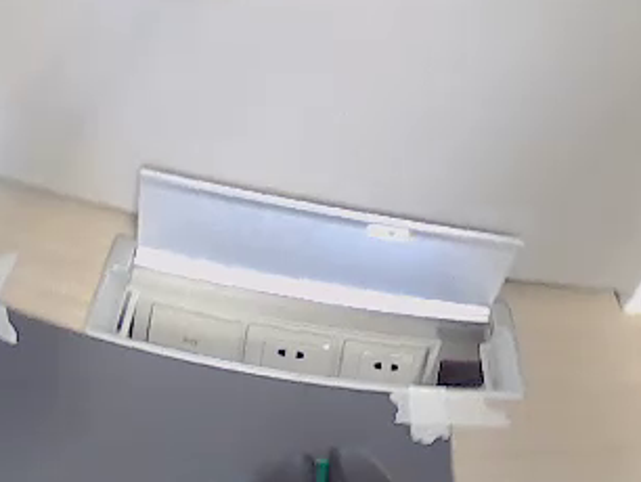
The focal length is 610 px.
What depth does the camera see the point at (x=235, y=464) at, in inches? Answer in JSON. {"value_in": 14.1}
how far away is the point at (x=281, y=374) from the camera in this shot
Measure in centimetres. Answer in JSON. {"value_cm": 42.3}
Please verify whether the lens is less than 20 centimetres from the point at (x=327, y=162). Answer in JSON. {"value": false}
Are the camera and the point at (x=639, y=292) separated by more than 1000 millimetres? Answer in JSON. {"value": false}
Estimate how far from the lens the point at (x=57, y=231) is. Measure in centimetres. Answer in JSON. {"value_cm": 46.8}
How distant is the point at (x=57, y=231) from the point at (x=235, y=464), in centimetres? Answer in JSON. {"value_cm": 25.5}
